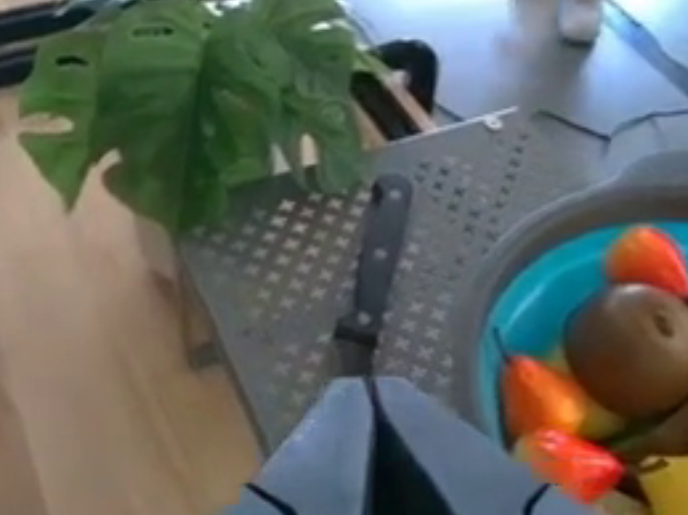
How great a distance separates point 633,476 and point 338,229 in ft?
0.60

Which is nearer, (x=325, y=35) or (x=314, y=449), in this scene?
(x=314, y=449)

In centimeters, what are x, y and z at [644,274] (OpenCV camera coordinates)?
(11.7, 0.7, 34.3)

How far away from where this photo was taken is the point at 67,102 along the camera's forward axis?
1.390 feet

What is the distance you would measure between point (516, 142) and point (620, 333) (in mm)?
191

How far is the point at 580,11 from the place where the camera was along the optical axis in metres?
2.15

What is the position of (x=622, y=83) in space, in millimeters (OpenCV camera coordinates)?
(673, -423, 2125)

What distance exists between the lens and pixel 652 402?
0.32 metres

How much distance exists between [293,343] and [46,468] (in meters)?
0.19

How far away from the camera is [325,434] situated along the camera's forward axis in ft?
0.28

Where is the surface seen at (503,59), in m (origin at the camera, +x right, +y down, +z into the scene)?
(0.391, -0.491, 2.157)

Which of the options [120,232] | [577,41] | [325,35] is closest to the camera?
[325,35]

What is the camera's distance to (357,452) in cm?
8.1

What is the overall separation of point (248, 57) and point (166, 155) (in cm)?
6.0

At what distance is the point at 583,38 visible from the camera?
2.20 m

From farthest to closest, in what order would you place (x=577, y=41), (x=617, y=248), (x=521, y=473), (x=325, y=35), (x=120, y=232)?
1. (x=577, y=41)
2. (x=120, y=232)
3. (x=325, y=35)
4. (x=617, y=248)
5. (x=521, y=473)

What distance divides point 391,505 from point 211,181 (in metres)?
0.33

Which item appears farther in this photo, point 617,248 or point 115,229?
point 115,229

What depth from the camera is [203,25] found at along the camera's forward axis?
15.90 inches

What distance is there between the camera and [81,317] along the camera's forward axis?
1.792ft

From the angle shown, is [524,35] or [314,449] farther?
[524,35]

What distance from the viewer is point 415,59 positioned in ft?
2.31

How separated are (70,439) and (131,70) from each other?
0.739 ft
